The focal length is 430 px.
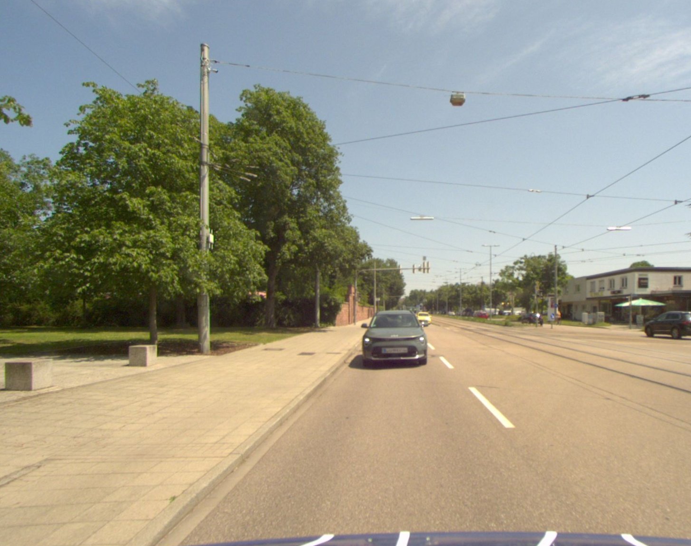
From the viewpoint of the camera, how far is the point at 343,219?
90.7 feet

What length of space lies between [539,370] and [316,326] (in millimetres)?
23319

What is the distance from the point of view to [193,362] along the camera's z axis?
1335cm

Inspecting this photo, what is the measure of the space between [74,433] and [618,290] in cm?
6053

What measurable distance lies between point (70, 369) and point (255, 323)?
72.9 ft

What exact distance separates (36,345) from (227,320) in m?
14.5

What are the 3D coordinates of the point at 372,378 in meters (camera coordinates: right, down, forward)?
(0.72, 2.63, 10.51)

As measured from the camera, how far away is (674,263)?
47.5 m

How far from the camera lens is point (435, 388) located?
834 cm

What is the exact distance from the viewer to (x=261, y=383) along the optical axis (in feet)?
31.4

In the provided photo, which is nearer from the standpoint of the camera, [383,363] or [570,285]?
[383,363]

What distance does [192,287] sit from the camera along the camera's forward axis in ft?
46.9

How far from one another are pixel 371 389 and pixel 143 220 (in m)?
10.8

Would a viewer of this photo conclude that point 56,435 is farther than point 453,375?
No

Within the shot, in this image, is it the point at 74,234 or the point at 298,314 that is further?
the point at 298,314

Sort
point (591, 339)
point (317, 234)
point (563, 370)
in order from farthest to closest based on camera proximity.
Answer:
point (317, 234) → point (591, 339) → point (563, 370)

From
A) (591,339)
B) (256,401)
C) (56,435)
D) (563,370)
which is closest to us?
(56,435)

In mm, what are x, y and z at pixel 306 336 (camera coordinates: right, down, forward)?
(-1956, 3492, 23596)

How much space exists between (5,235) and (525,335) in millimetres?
23831

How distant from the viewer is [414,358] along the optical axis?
36.0ft

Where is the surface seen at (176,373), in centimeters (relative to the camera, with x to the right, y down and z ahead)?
(-406, 253, 1121)

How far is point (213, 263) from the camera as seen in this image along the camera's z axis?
14.9 m

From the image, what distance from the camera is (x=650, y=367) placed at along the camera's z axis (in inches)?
426
